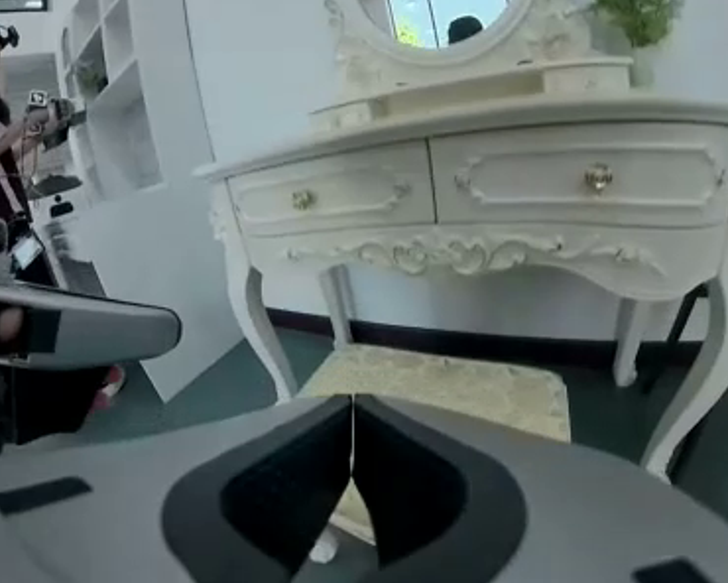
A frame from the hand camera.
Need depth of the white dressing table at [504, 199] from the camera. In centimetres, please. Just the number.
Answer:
34.4
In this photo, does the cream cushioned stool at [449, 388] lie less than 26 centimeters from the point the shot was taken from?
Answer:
no
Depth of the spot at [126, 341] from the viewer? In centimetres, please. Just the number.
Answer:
11.3
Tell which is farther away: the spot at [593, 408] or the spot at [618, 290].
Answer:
spot at [593, 408]
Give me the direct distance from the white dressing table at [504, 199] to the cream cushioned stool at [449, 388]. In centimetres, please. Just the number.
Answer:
25.3
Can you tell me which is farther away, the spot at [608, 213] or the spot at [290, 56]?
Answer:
spot at [290, 56]
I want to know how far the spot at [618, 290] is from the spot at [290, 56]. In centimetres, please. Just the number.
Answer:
100.8
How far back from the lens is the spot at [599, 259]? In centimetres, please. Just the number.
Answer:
31.5
